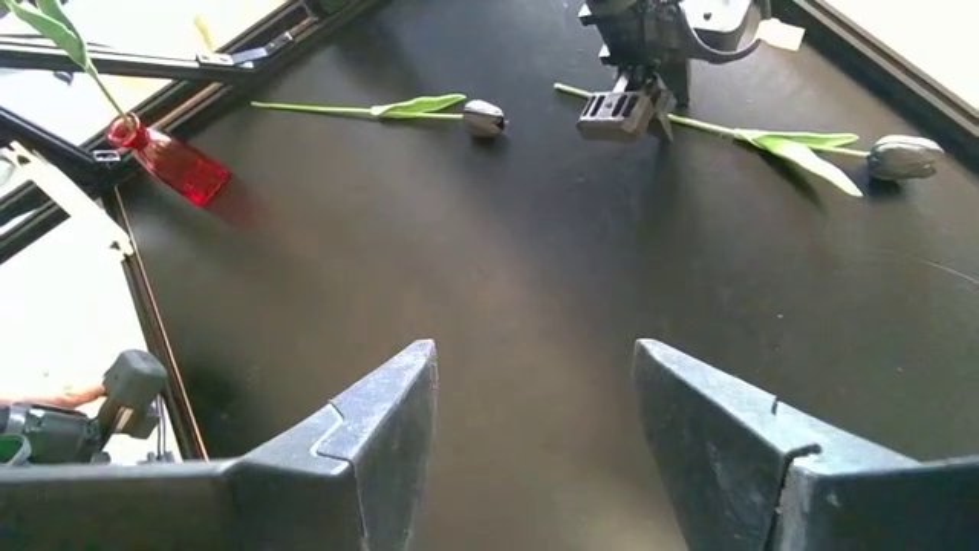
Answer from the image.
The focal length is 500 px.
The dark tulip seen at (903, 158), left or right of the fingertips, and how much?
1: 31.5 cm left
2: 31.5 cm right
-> 2: 31.5 cm right
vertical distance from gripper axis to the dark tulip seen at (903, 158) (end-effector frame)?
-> 0.5 cm up.
